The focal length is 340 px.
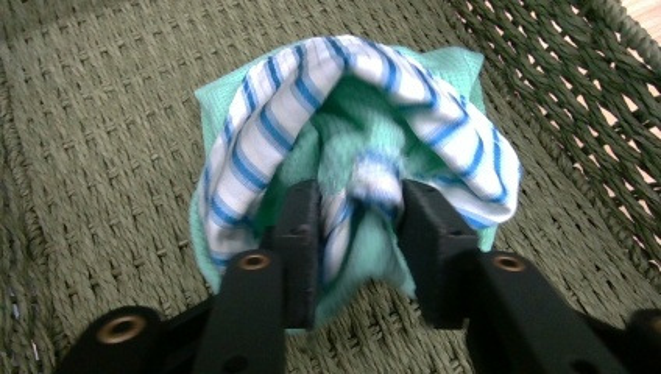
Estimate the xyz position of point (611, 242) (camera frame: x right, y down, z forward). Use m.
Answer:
(0.137, 0.027, 0.164)

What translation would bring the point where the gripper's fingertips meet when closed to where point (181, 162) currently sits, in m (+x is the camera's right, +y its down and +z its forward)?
(-0.087, -0.020, 0.061)

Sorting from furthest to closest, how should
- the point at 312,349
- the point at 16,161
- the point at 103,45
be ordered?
1. the point at 103,45
2. the point at 16,161
3. the point at 312,349

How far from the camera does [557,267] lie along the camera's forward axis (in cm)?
16.0

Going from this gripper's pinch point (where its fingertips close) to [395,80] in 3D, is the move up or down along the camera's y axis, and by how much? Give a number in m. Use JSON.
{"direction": "up", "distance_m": 0.036}

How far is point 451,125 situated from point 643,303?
0.145 metres

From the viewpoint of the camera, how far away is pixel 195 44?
0.197m

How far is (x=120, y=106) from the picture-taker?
184 mm

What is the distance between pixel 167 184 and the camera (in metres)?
0.171

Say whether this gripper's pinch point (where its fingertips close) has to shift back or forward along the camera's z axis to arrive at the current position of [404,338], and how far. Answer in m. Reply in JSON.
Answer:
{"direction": "forward", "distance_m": 0.038}

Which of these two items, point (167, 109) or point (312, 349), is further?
point (167, 109)

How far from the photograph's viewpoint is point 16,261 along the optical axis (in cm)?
14.3

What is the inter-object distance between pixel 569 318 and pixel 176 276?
151mm

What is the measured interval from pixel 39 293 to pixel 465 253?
174 mm

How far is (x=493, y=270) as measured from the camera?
2.64 inches

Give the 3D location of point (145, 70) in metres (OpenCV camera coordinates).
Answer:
(-0.105, -0.066, 0.191)

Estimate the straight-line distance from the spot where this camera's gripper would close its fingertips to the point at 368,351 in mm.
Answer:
75

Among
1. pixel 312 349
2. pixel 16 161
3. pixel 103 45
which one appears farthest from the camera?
pixel 103 45

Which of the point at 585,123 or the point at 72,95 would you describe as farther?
the point at 72,95

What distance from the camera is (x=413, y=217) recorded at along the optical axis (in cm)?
8.8

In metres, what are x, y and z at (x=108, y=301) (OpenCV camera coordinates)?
(-0.101, 0.052, 0.152)

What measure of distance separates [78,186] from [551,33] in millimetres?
235

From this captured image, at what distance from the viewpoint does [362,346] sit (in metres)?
0.150

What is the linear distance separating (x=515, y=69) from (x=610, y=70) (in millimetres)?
48

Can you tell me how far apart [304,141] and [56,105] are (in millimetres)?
165

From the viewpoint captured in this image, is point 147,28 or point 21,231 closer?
point 21,231

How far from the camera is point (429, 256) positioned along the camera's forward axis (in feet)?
0.256
